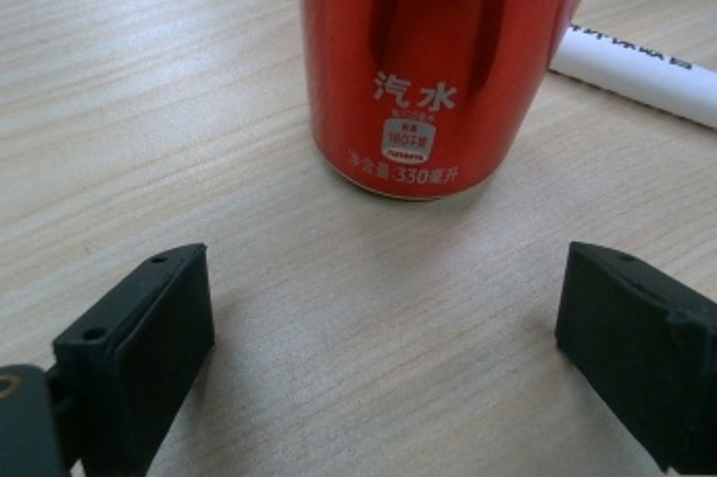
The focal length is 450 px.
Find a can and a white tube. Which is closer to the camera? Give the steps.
Can: at (432, 88), depth ≈ 8.6 cm
White tube: at (680, 88), depth ≈ 13.0 cm
Compare the depths: 8.6 < 13.0
Closer: can
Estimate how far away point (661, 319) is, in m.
0.07
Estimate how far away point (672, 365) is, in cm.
6.4
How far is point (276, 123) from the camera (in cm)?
13.5
